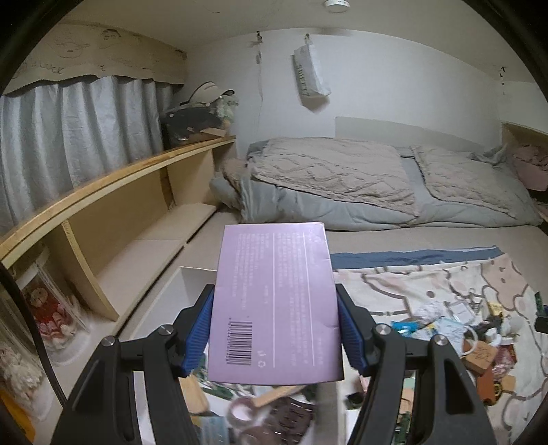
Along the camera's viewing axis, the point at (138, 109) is 674 mm out.
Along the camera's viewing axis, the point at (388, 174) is 762 mm out.
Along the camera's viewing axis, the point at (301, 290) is 104 mm out.
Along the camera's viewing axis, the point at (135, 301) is 416 mm out.
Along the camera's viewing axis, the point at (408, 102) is 827 mm out.
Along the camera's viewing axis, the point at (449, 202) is 685 mm out.
